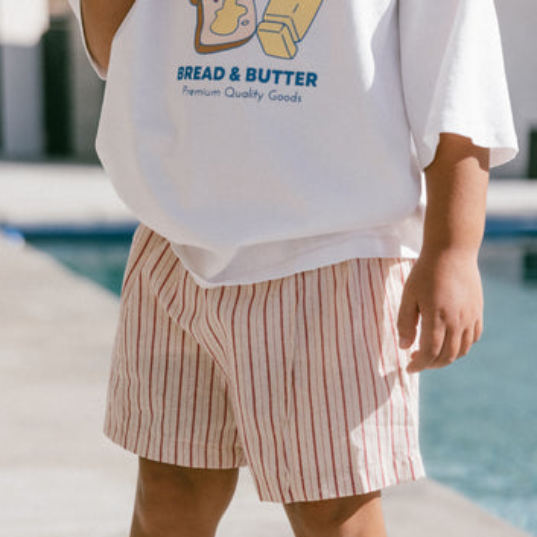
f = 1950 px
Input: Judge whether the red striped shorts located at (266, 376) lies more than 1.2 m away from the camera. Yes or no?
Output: yes
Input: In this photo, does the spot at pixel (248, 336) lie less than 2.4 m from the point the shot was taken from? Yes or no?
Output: yes
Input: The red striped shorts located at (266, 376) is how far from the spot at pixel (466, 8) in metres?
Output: ~0.36 m
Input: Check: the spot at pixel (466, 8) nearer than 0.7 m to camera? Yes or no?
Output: no
